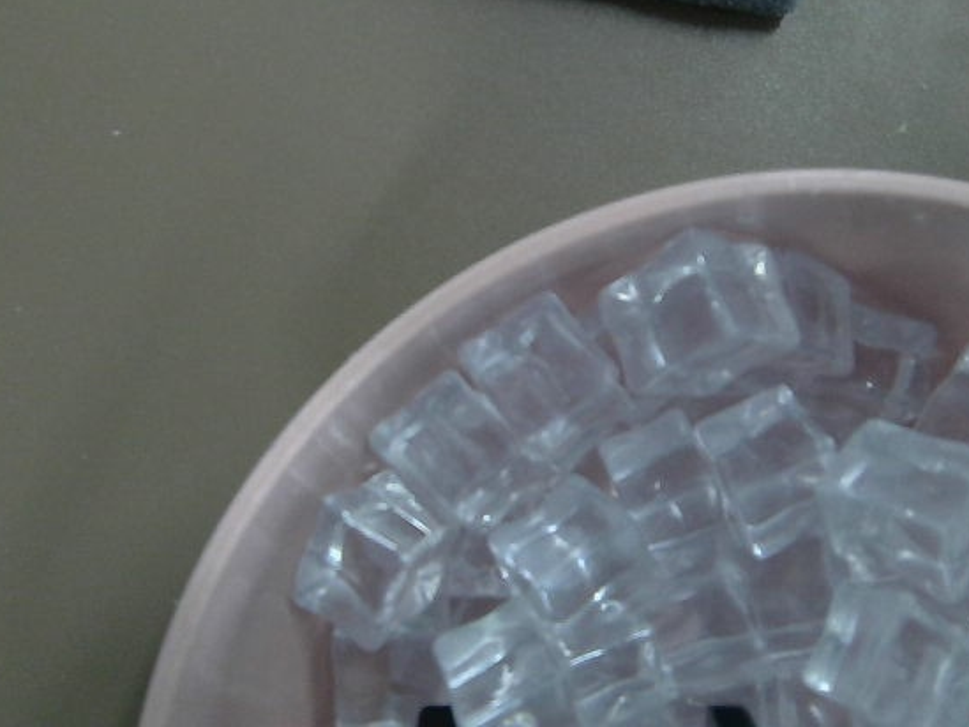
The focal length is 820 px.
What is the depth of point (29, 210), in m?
0.22
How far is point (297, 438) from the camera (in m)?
0.16
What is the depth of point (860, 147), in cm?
21.9
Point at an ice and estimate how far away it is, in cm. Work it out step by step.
Position in the image: (766, 449)
Edge pixels: (744, 401), (805, 528)
Size in the image = √((805 - 744)² + (528 - 401)²) = 141 px
True size ≈ 2.8 cm
Depth = focal length × true size / size in the image = 820 × 2.8 / 141 = 16.3 cm
